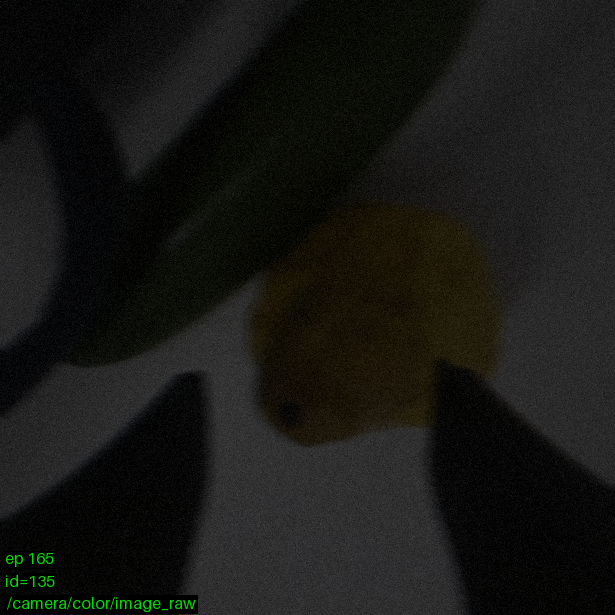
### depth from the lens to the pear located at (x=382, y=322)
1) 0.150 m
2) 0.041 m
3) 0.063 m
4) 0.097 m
1

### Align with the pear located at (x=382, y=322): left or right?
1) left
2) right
2

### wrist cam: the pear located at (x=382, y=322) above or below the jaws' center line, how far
Up by 0.003 m.

